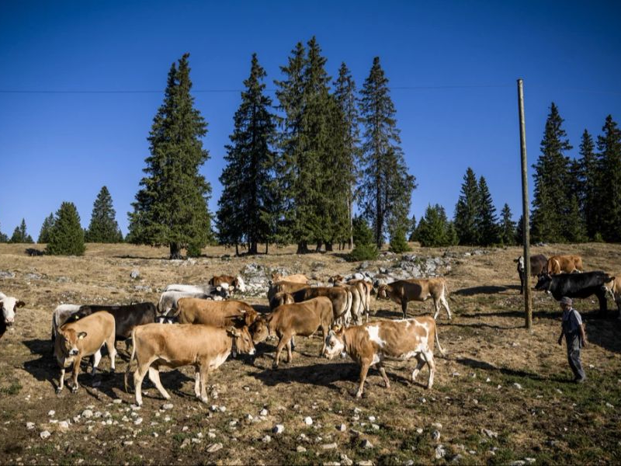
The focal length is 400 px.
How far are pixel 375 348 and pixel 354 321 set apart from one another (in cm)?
682

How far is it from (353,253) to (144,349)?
84.1ft

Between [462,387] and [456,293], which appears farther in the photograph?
[456,293]

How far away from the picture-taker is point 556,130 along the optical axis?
223 feet

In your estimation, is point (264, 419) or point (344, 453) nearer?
point (344, 453)

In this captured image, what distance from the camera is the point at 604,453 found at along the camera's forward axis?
6.58 metres

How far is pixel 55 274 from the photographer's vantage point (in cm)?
2624

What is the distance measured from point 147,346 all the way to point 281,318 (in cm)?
413

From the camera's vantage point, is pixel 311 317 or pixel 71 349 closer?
pixel 71 349

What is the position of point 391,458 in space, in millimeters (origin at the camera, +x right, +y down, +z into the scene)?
(1317, 3658, 6408)

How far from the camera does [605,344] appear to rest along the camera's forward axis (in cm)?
1343

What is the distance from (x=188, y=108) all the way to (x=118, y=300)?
2576 cm

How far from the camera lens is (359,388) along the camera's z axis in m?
9.22

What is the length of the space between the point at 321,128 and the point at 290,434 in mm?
36114

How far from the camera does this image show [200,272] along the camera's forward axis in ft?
93.3

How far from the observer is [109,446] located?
692 centimetres

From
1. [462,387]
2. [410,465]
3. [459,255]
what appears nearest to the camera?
[410,465]

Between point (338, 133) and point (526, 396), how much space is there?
3838 centimetres

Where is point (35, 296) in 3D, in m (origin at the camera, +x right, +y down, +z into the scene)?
(-13.33, 3.06, 19.44)

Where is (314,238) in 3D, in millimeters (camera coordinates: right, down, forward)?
(422, 484, 38624)

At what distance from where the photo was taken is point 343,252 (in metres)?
39.4

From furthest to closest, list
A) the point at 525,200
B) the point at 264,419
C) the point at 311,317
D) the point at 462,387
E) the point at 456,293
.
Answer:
the point at 456,293, the point at 525,200, the point at 311,317, the point at 462,387, the point at 264,419

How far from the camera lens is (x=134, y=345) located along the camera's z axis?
8852mm
